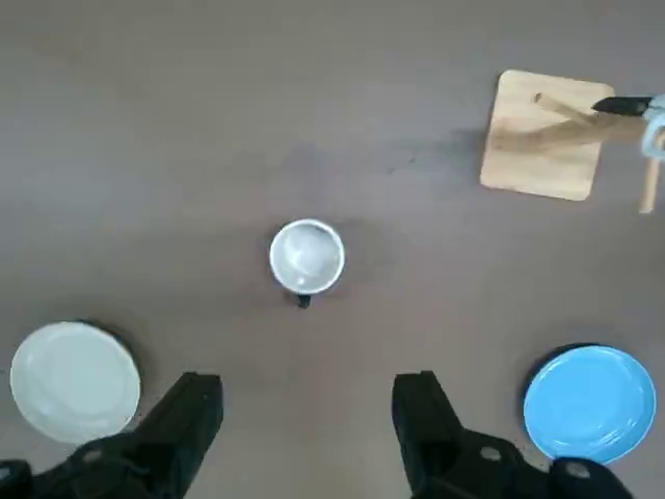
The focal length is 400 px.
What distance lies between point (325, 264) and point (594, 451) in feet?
1.714

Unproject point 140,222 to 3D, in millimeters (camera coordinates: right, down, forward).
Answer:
(-293, -46, 601)

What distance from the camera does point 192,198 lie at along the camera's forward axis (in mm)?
594

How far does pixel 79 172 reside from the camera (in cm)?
59.1

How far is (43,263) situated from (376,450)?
0.603 metres

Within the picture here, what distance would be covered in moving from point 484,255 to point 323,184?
26.1cm

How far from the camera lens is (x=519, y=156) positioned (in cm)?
56.6

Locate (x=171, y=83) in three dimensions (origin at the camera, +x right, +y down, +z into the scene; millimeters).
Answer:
(-234, -243, 569)

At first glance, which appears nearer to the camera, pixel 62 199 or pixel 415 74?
pixel 415 74

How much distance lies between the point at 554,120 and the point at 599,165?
9.7cm

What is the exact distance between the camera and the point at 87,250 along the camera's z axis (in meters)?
0.609

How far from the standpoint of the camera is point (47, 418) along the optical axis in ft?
2.105

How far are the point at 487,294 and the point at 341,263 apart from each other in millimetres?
246

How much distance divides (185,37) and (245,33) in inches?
3.36

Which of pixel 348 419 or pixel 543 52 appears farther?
pixel 348 419

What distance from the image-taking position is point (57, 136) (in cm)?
58.4

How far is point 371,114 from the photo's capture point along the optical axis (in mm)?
571

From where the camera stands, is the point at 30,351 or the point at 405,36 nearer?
the point at 405,36

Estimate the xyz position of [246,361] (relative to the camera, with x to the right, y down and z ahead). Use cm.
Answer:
(-14.0, 16.9, 63.2)

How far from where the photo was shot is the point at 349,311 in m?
0.616

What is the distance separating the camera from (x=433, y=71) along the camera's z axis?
0.560 m
